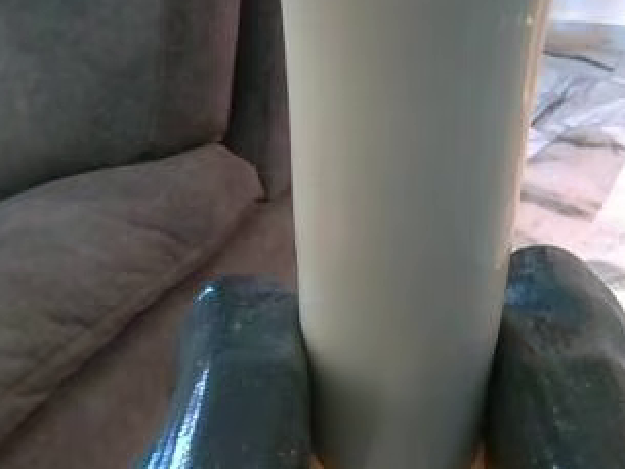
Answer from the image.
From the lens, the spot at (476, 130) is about 69 mm away.
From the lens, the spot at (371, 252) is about 73 mm away.
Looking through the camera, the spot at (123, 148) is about 786 mm away.
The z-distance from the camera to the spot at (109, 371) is 669 mm.
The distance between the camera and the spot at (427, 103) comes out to 66 mm.
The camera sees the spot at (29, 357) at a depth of 597 mm.
